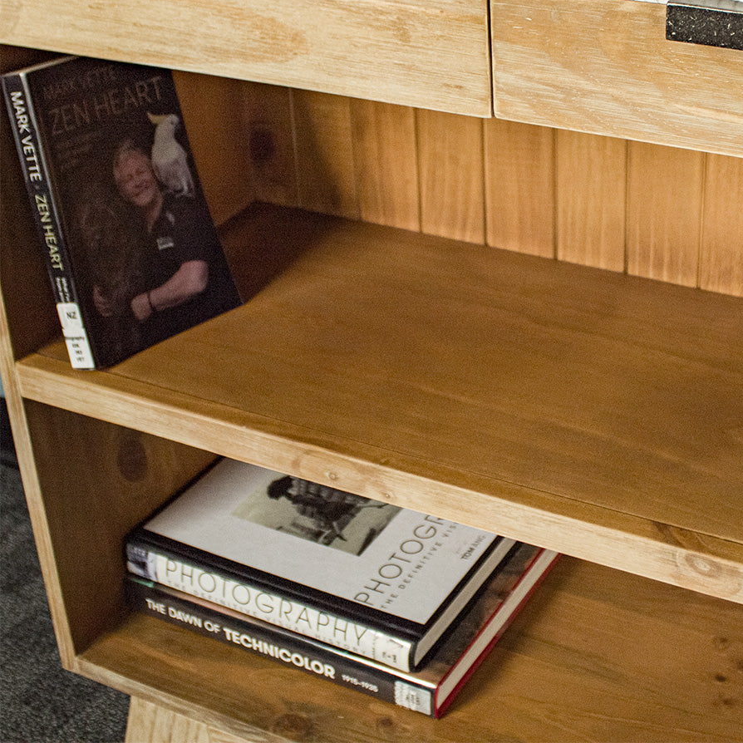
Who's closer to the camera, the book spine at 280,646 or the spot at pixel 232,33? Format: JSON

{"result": "spot at pixel 232,33"}

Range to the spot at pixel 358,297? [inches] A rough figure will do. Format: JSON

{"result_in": 55}

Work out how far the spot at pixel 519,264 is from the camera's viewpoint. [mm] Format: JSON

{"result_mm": 1440}

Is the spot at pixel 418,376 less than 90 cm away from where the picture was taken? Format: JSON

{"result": false}

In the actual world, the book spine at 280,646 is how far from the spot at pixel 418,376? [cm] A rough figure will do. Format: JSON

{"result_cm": 29}

